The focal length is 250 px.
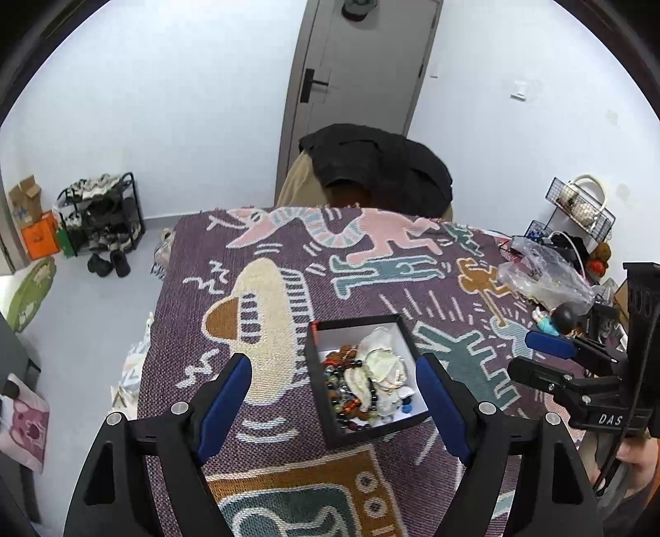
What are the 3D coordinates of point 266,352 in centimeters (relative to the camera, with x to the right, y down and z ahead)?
(-7.4, 7.3, 27.3)

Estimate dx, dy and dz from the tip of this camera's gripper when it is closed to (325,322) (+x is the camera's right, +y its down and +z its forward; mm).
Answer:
(-7, 0, 118)

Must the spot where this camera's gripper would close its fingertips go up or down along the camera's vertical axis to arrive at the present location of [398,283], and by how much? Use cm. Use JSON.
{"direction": "up", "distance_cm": 4.1}

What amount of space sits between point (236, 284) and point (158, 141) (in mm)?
1522

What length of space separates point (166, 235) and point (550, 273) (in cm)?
192.4

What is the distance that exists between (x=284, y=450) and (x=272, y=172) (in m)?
1.68

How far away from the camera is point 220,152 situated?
133.3 centimetres

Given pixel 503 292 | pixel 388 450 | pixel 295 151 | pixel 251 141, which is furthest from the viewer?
pixel 295 151

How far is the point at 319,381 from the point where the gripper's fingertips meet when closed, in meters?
0.10

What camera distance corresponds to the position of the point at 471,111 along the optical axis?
3.206 ft

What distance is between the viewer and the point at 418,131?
1.44m

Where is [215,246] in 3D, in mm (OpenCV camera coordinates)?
(-193, -67, 383)

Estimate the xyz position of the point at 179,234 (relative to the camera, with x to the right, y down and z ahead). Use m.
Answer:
(-0.262, -0.091, 0.372)

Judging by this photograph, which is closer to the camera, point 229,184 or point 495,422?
point 495,422

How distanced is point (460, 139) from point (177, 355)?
1537 mm

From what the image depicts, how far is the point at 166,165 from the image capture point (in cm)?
124.8

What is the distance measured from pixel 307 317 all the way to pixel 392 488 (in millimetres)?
225

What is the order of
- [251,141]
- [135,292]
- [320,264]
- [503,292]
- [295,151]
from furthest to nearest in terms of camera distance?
[295,151], [251,141], [135,292], [503,292], [320,264]

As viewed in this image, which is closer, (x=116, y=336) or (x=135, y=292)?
(x=116, y=336)

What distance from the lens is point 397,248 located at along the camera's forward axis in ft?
1.58

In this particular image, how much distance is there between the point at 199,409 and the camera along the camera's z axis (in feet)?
0.24

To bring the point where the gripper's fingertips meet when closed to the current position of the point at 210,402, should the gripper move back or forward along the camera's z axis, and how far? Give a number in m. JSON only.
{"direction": "back", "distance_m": 0.053}

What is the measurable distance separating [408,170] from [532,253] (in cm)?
41.7

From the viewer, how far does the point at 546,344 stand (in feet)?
0.57

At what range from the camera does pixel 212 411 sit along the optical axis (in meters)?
0.07

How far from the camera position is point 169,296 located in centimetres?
28.6

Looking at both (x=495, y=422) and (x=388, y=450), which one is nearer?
(x=495, y=422)
